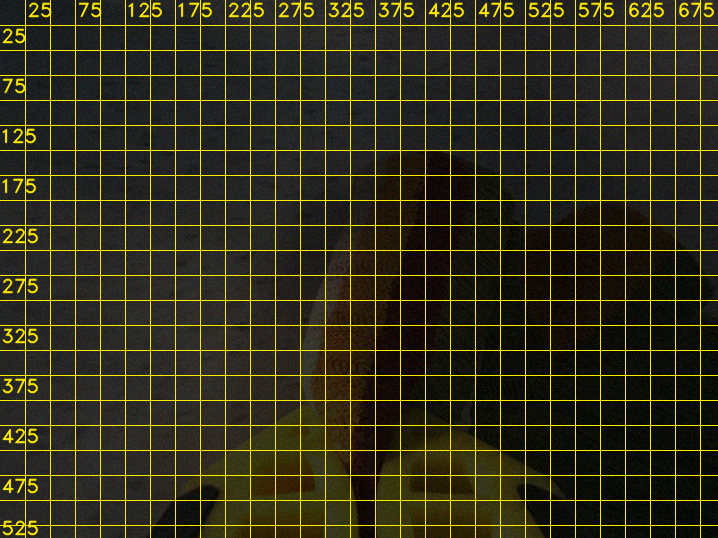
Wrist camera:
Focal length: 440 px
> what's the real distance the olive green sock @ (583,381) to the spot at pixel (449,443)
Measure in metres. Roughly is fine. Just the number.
0.06
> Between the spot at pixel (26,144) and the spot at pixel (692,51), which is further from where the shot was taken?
spot at pixel (692,51)
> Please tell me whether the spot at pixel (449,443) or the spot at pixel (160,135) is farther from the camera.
spot at pixel (160,135)
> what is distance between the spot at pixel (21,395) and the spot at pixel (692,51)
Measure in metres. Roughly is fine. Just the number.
0.27
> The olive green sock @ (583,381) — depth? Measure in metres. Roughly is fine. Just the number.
0.11
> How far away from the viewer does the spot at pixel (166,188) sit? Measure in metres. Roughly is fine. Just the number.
0.13
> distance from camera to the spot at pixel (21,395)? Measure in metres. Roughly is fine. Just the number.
0.11
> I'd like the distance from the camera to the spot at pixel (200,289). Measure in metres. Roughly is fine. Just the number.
0.12
